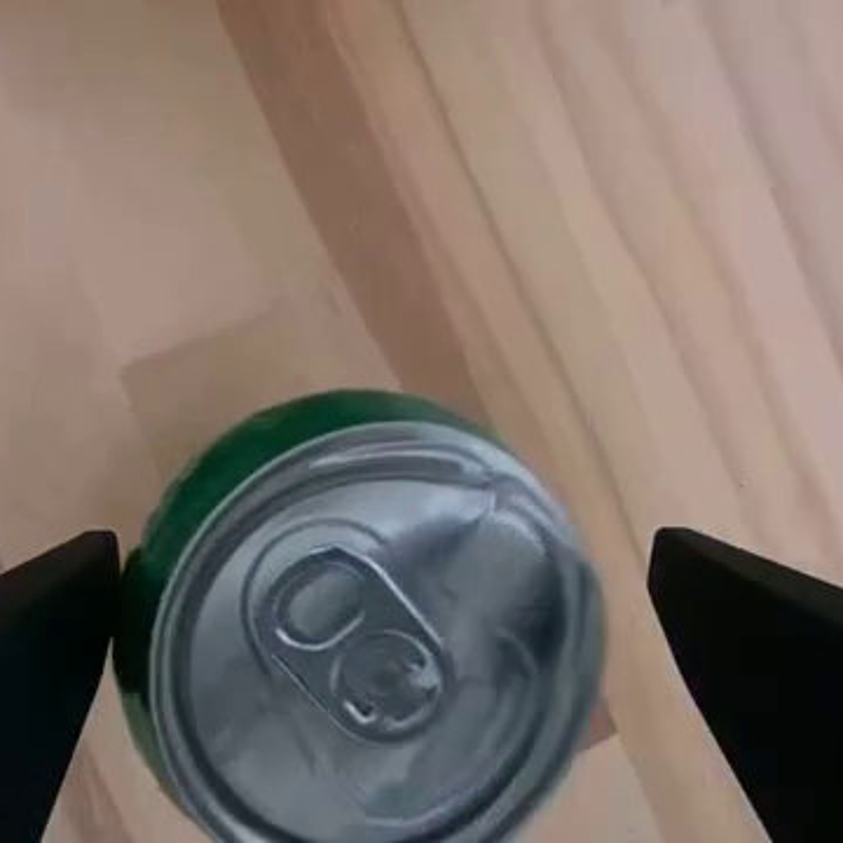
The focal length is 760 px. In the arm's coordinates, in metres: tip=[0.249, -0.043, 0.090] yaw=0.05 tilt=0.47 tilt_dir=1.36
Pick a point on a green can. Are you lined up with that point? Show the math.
Green can: pixel (361, 635)
Going straight down, the gripper lands at: (396, 556)
Offset right in the picture ≈ -0.008 m
Offset up in the picture ≈ -0.008 m
Picture right, in the arm's axes = (cos(yaw), sin(yaw)) = (cos(0.05), sin(0.05)) = (0.999, 0.050)
Picture up, in the arm's axes = (-sin(yaw), cos(yaw)) = (-0.050, 0.999)
Move = offset right × picture right + offset up × picture up = -0.008 × (0.999, 0.050) + (-0.008) × (-0.050, 0.999) = (-0.008, -0.008) m
Target = tip + move = (0.249, -0.043) + (-0.008, -0.008) = (0.241, -0.051) m
Distance to move = √((-0.008)² + (-0.008)²) = 0.011 m
Lined up (within 0.02 m)? 0.011 < 0.02, so yes
